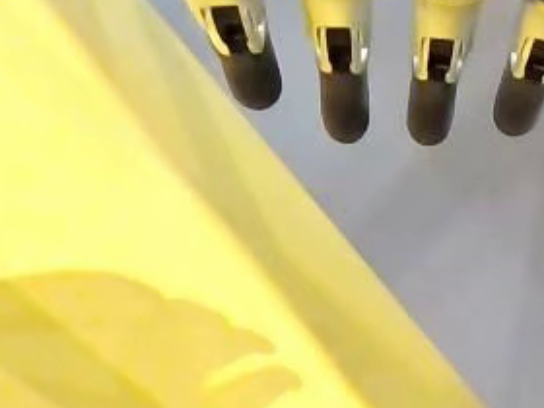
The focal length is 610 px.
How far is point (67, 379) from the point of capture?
5.89 inches

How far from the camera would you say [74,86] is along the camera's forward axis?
27.9 centimetres

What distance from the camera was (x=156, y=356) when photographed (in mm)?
179

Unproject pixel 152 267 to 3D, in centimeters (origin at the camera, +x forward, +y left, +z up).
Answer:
(21.7, 4.0, -2.2)

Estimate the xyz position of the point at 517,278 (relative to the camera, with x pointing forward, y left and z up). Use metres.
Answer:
(0.697, -0.297, -0.087)

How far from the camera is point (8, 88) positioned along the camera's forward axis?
239mm

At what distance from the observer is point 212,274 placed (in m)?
0.242

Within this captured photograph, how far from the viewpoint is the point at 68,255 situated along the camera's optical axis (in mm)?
190

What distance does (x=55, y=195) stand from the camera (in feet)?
0.683

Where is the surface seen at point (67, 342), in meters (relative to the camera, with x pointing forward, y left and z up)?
(0.160, 0.051, -0.035)

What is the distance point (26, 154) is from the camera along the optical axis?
8.43 inches

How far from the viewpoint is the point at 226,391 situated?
0.620 ft
